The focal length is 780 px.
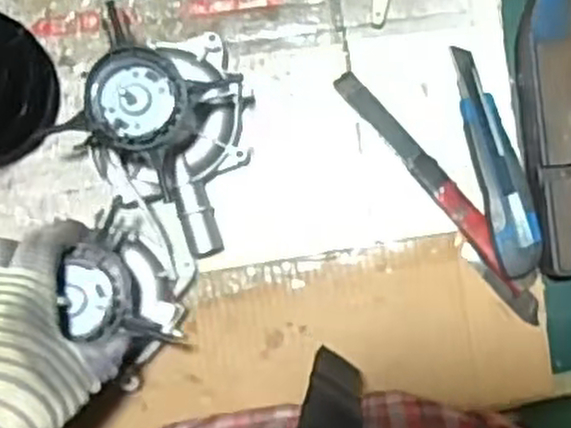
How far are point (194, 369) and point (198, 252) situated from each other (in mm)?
90

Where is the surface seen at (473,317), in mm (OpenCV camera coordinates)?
(145, 80, 590)

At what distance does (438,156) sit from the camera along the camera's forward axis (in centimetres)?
58.7

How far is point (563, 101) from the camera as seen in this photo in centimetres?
54.5

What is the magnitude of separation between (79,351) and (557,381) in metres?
0.348

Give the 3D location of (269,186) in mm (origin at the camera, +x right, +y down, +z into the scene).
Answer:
(-10, -22, 609)

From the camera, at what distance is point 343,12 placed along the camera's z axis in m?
0.602

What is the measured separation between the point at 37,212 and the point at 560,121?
390 mm

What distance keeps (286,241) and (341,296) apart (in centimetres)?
5.9

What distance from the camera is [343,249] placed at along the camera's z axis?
598mm

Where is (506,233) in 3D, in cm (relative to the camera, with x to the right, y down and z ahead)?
(16.4, 1.5, 56.3)

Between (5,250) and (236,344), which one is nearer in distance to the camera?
(5,250)

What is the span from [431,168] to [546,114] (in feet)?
0.317

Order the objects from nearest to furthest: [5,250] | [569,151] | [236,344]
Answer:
[5,250]
[569,151]
[236,344]

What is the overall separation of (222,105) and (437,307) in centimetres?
22.1

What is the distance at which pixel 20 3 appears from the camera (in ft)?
2.010

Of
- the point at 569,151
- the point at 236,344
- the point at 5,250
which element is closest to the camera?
the point at 5,250

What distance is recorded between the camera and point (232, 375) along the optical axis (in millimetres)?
602

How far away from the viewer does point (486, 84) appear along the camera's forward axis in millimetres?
591

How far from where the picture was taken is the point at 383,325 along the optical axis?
59.4 cm

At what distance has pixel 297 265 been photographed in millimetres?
599

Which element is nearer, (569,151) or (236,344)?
(569,151)

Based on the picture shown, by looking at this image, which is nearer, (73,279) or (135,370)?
(73,279)
